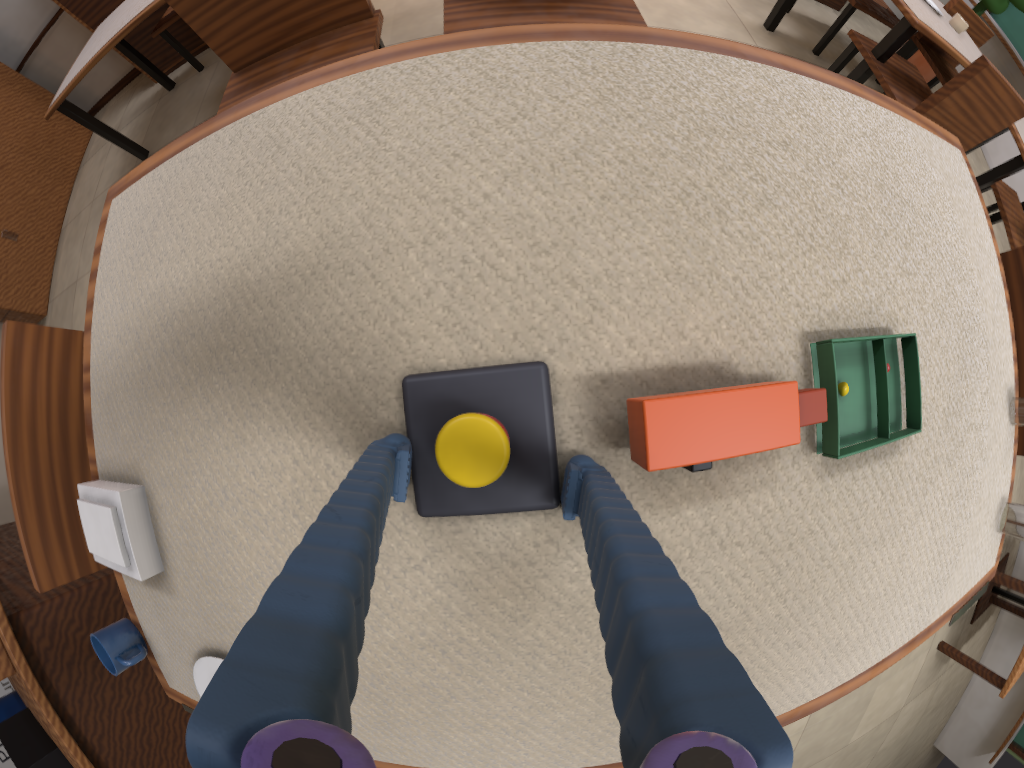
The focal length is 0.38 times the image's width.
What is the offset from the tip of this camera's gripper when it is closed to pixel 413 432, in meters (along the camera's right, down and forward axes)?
(-0.059, -0.033, 0.006)

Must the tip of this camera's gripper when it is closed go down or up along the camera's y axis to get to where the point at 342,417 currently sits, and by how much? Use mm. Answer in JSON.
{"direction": "up", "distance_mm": 43}

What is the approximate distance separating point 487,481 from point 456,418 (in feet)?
0.157

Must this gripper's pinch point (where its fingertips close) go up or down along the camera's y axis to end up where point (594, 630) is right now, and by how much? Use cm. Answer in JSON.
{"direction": "down", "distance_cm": 15.5}

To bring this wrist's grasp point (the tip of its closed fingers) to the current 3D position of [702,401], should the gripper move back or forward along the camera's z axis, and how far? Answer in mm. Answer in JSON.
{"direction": "back", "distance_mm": 58}

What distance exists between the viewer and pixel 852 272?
292mm

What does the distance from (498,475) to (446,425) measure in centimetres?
4.9

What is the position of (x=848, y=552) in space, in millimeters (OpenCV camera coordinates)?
(377, 189, 286)

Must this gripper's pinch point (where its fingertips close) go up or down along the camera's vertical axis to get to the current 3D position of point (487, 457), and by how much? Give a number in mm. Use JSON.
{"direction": "up", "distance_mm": 22}

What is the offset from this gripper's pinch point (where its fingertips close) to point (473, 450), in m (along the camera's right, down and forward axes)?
(-0.007, -0.027, -0.037)

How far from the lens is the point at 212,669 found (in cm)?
30.7

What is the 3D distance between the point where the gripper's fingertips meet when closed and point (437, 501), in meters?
0.047

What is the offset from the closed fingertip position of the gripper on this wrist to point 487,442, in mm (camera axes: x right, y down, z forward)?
(3, -33, -37)

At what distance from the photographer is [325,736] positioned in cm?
3.2

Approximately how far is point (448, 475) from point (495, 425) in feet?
0.157

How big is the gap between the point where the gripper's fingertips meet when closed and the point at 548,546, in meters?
0.082

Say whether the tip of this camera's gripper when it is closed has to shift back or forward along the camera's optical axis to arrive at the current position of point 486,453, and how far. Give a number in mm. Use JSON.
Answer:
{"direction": "back", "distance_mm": 38}

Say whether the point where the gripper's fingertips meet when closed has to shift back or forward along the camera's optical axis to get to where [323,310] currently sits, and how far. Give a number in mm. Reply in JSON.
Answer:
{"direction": "forward", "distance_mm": 23}

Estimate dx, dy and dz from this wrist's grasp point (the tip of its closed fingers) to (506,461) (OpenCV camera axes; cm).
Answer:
(1.6, -2.0, -3.7)

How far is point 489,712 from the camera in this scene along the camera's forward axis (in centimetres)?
30.2
